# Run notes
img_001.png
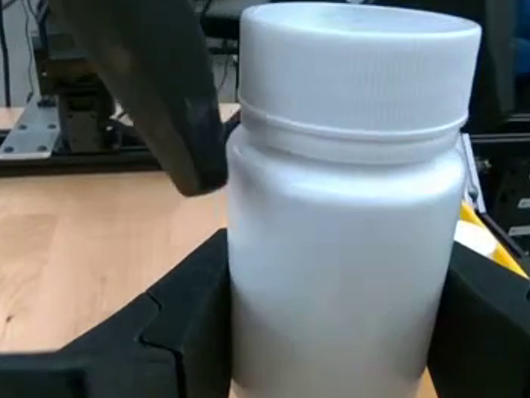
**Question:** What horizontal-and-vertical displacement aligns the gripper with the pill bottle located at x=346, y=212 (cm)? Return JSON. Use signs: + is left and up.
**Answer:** {"left_cm": 0.0, "up_cm": 2.6}

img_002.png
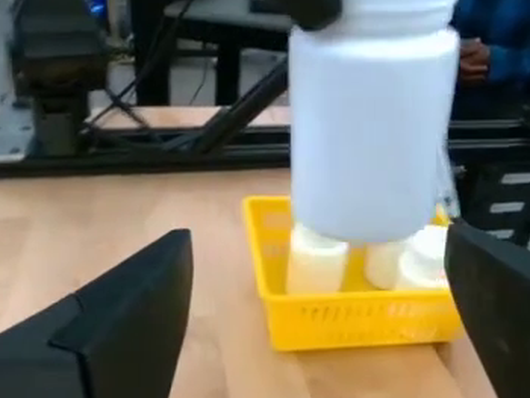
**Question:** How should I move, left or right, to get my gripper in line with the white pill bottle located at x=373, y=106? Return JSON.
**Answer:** {"result": "right"}

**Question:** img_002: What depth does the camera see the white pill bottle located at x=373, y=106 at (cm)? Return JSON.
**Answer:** {"result_cm": 10.4}

